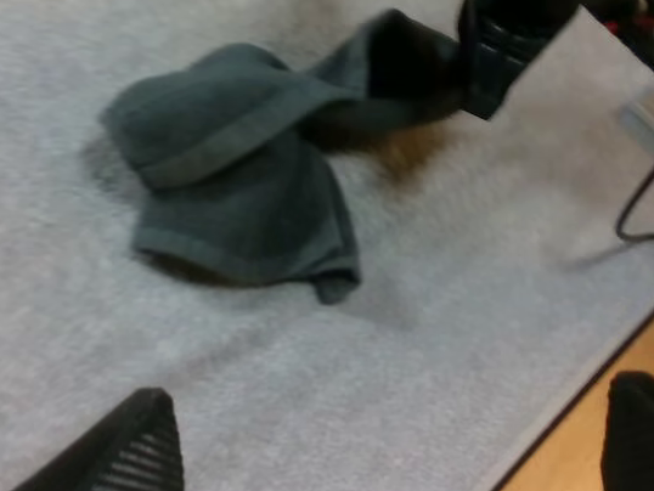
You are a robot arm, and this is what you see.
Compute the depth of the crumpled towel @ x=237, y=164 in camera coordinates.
about 16.0 inches
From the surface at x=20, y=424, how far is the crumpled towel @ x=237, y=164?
about 6.5 inches
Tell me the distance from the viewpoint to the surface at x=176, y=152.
about 15.4 inches
